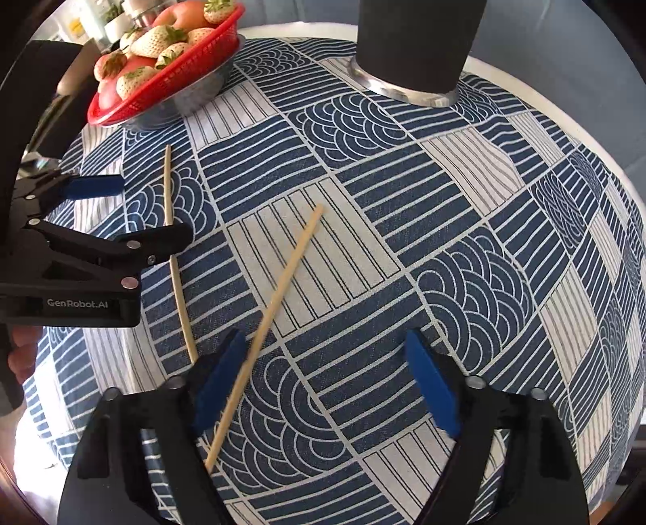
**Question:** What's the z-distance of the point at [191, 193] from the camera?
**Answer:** Roughly 0.148 meters.

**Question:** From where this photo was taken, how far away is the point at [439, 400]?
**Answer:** Roughly 0.071 meters.

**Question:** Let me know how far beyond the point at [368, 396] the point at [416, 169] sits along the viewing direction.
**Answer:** Roughly 0.040 meters.

